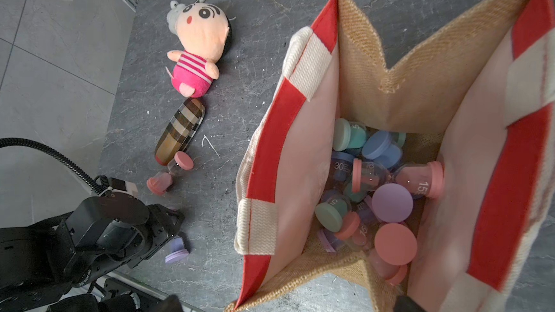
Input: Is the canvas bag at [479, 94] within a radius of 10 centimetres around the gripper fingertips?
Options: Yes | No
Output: No
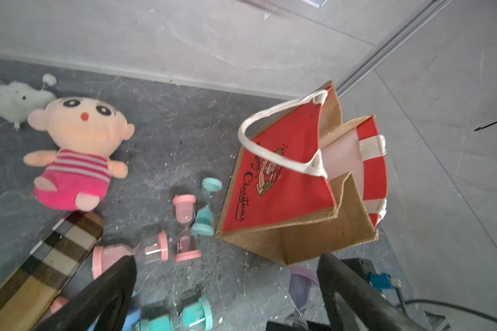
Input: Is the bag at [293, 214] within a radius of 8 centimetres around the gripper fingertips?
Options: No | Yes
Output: No
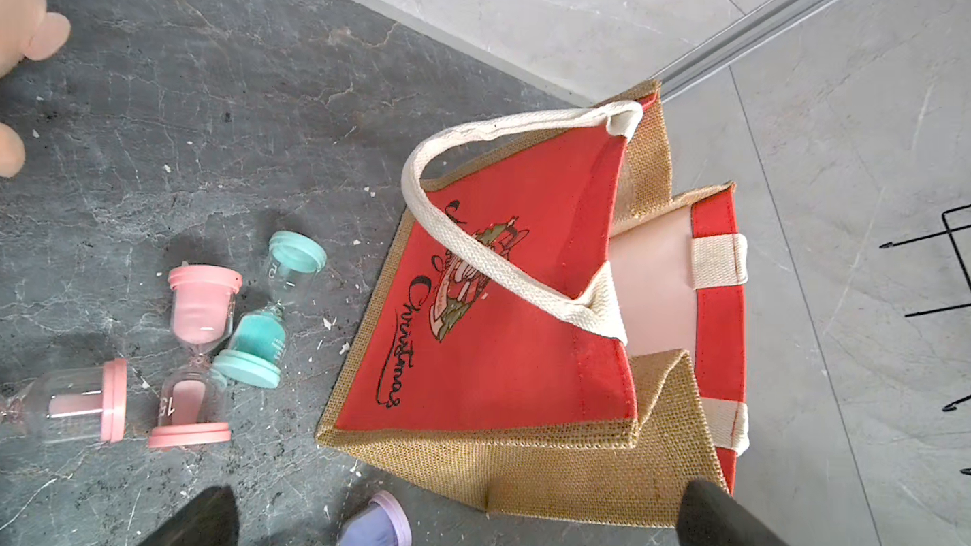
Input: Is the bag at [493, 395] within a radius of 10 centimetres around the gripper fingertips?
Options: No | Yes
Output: No
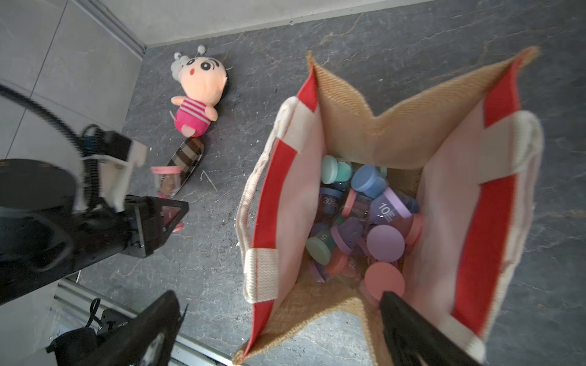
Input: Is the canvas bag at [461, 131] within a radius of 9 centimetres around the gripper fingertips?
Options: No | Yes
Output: No
